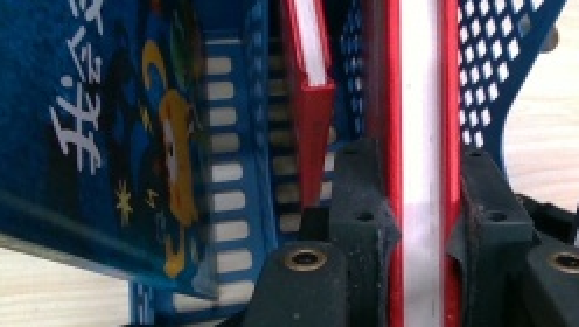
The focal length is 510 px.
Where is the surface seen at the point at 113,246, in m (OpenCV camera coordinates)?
(-0.062, 0.030, 0.195)

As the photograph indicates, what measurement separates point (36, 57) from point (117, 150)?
0.060 metres

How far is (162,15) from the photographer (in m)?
0.297

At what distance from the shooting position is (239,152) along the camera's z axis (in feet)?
1.387

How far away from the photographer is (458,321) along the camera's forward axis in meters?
0.085

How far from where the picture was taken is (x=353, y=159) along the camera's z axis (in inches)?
4.35

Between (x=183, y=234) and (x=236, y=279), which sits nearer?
(x=183, y=234)

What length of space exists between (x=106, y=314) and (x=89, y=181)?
9.15 inches

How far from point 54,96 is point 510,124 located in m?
0.402

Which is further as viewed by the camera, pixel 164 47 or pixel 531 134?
pixel 531 134

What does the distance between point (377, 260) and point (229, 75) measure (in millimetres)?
380

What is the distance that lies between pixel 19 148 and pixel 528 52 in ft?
0.903

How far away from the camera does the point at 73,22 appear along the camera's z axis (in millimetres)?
180

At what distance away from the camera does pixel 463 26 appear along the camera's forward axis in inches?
14.98

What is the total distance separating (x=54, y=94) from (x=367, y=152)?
99 mm

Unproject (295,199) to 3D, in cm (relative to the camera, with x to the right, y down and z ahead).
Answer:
(0.6, 2.9, 41.2)

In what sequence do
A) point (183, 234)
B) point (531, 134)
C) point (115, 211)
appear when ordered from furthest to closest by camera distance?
point (531, 134)
point (183, 234)
point (115, 211)

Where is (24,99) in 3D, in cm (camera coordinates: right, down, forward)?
(-6.9, -1.7, 14.5)

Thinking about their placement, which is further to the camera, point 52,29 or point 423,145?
point 52,29

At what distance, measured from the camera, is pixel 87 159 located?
0.588ft

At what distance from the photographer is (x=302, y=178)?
0.275 m

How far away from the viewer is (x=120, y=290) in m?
0.386

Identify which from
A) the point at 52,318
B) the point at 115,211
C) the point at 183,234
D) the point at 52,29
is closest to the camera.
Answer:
the point at 52,29
